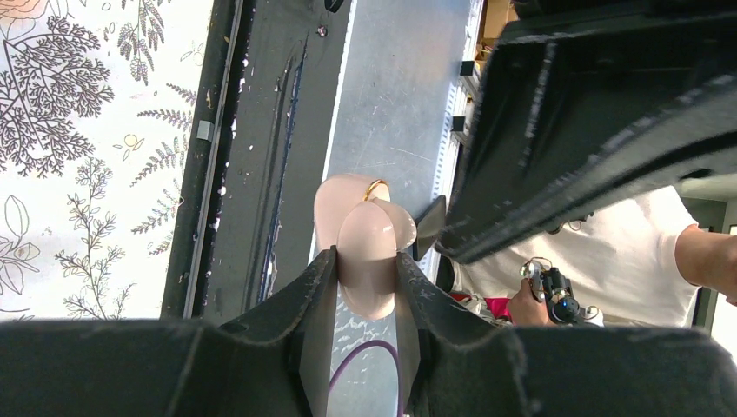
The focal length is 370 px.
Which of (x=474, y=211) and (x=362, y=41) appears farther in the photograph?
(x=362, y=41)

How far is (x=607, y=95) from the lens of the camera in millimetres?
114

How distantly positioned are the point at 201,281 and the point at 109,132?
0.12 m

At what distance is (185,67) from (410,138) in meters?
0.38

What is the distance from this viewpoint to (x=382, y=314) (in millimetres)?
146

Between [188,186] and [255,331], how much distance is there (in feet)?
0.73

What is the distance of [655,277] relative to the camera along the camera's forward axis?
2.791 feet

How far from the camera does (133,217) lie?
0.759 feet

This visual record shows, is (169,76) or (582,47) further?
(169,76)

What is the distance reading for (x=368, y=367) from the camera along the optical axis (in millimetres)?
568

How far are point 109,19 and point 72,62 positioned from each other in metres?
0.03

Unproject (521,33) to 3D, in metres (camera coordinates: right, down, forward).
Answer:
(0.052, -0.062, 0.128)

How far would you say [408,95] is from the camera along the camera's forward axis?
54.3 centimetres

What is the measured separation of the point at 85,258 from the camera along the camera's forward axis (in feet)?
0.69

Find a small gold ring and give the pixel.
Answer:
[374, 186]

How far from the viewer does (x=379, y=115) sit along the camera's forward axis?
476 millimetres

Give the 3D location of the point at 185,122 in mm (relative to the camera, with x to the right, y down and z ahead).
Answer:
(-125, -61, 252)

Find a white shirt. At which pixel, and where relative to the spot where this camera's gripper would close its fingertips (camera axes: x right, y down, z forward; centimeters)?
[608, 252], offset (57.0, 7.6, 73.2)
